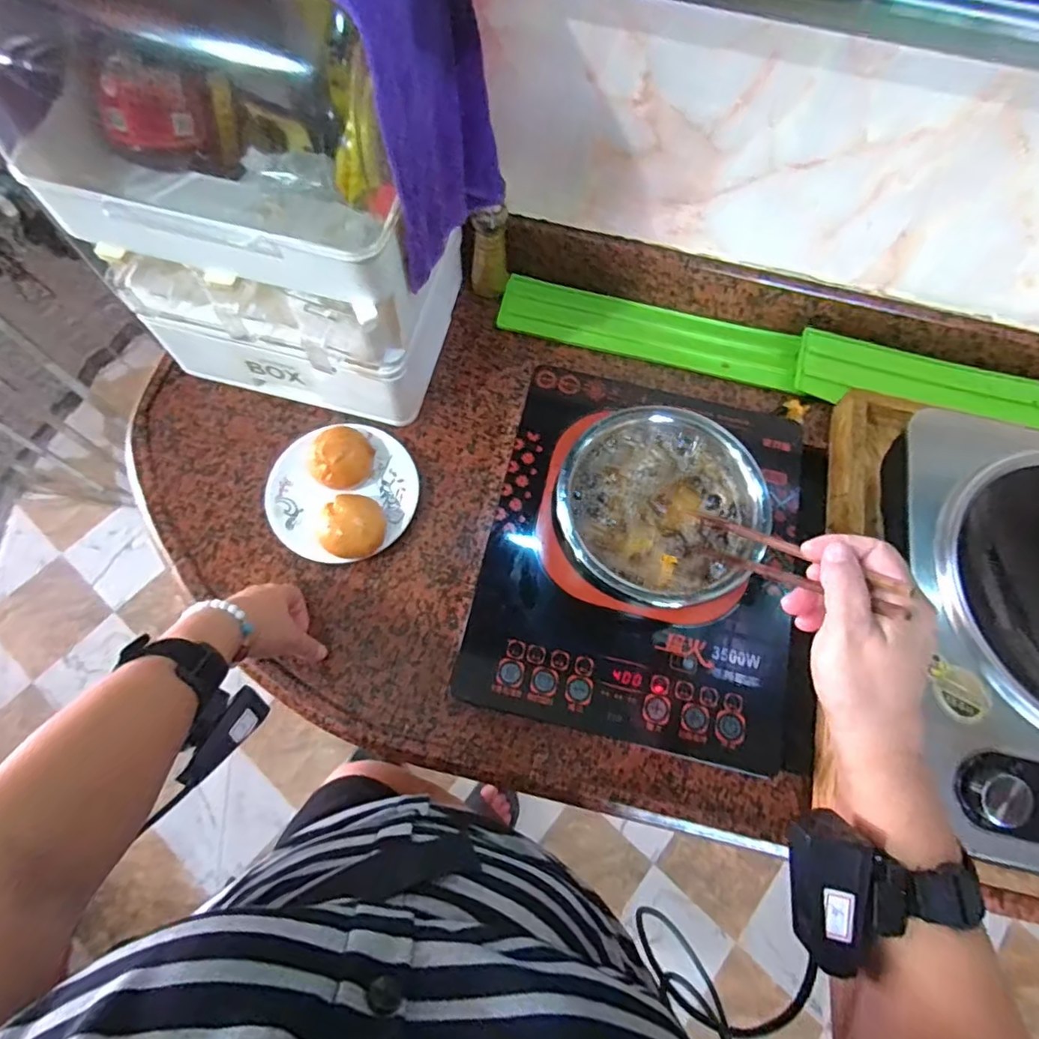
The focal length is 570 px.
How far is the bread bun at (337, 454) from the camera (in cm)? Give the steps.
Edges: (308, 458), (374, 458)
Physical size ≈ 7.0 cm
Size in the image = 374 − 308 = 66 px
Distance from the camera = focal length × physical size / size in the image = 570 × 7.0 / 66 = 60.5 cm
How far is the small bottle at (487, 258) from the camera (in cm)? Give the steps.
Edges: (490, 210), (489, 299)
Physical size ≈ 10.5 cm
Size in the image = √((490 − 489)² + (299 − 210)²) = 89 px
Distance from the camera = focal length × physical size / size in the image = 570 × 10.5 / 89 = 67.2 cm
